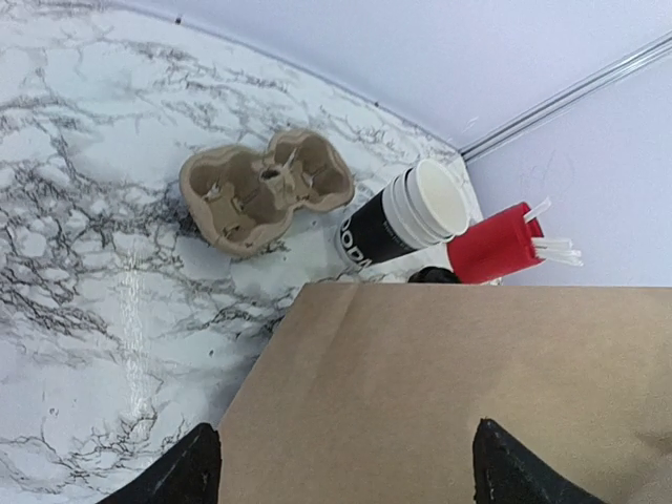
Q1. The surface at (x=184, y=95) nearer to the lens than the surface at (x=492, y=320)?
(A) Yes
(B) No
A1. B

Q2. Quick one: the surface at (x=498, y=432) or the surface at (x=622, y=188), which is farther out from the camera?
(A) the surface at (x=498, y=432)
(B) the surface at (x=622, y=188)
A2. B

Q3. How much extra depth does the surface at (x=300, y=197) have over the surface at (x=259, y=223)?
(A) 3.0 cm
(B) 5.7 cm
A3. B

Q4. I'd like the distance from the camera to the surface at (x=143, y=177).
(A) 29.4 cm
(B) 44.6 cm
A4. A

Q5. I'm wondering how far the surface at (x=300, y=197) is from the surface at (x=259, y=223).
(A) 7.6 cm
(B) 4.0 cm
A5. A

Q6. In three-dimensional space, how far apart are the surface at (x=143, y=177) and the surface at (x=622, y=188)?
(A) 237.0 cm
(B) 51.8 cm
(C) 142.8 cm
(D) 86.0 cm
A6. D

